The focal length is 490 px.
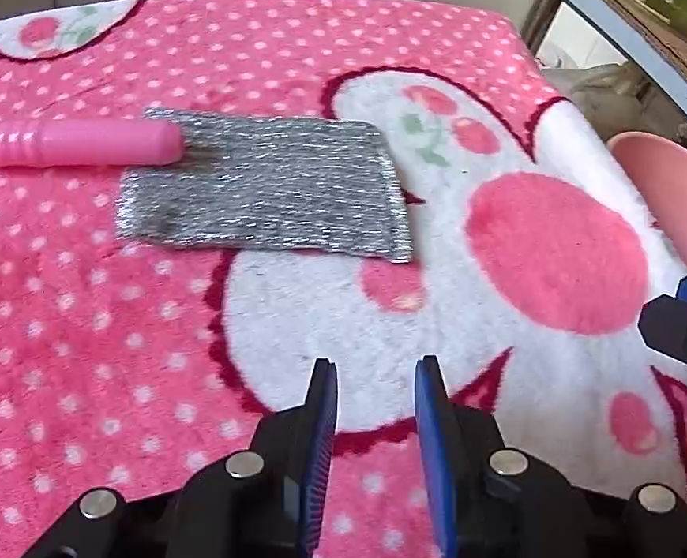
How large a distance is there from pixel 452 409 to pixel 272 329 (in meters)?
0.099

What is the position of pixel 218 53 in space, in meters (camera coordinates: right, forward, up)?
(-0.080, 0.274, 0.139)

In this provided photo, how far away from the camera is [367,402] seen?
17.5 centimetres

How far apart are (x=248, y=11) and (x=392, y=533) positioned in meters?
0.316

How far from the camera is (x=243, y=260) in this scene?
199 mm

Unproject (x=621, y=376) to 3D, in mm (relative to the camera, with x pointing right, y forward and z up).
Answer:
(127, 196, -47)

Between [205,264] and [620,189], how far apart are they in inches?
9.46

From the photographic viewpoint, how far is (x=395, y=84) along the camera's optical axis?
0.288m

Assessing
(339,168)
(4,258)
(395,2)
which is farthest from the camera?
(395,2)

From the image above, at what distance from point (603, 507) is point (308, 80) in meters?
0.266

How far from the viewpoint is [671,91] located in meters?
0.427

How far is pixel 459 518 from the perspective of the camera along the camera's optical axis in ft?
0.237

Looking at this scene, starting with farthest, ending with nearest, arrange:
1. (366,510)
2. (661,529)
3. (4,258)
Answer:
(4,258) > (366,510) > (661,529)

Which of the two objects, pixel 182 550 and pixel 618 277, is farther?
pixel 618 277

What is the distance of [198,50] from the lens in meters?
0.271

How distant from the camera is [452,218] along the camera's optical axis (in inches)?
9.25

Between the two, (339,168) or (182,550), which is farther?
(339,168)

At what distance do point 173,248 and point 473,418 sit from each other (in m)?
0.145

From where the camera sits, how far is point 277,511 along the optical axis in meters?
0.076

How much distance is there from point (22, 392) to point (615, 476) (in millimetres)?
233

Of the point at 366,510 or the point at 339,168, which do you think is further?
the point at 339,168

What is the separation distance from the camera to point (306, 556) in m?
0.071

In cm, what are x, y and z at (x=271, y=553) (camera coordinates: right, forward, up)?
(-1.2, 7.0, -4.5)
